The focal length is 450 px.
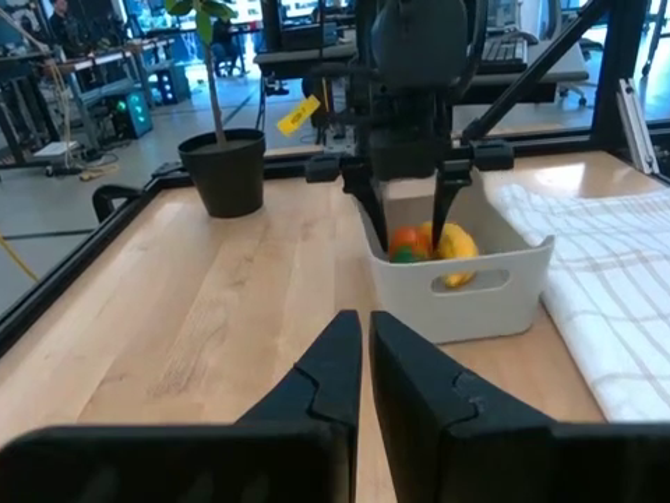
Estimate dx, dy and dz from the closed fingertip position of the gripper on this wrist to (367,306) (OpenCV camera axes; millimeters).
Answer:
(22, 30, 306)

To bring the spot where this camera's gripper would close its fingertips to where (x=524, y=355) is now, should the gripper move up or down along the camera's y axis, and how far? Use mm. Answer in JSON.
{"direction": "down", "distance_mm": 58}

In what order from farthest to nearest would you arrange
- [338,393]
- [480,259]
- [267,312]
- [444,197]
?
1. [267,312]
2. [444,197]
3. [480,259]
4. [338,393]

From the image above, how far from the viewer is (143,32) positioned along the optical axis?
4691 millimetres

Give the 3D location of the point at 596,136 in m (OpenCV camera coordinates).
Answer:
(0.407, -0.179, 0.708)

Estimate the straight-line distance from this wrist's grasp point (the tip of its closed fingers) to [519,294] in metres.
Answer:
0.264

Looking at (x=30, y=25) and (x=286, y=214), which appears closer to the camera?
(x=286, y=214)

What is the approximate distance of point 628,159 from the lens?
666 mm

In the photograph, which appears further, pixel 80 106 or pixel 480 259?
pixel 80 106

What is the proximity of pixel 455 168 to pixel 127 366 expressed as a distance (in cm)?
32.1

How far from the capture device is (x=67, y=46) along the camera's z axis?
3701 millimetres

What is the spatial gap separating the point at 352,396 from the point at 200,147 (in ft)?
2.064

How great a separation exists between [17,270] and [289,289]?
242.8 centimetres

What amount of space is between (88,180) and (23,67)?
102.5 centimetres

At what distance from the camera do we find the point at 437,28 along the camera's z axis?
293 millimetres

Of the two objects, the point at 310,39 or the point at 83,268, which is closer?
the point at 83,268

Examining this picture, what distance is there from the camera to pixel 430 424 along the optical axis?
0.064 meters

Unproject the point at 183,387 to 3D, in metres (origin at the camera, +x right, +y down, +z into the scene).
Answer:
(-0.118, 0.106, 0.347)

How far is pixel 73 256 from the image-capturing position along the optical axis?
0.531 meters

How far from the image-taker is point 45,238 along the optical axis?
102.58 inches

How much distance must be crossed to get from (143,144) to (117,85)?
0.716 metres

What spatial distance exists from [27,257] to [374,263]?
267.7 centimetres

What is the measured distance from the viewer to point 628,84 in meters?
0.658

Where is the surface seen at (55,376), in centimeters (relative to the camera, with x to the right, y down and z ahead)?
(-23.5, 10.5, 37.1)

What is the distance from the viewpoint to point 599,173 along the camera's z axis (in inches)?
24.93

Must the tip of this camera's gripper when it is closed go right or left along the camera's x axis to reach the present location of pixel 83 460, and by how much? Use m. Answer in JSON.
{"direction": "left", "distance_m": 0.028}

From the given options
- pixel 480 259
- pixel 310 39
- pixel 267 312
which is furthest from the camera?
pixel 310 39
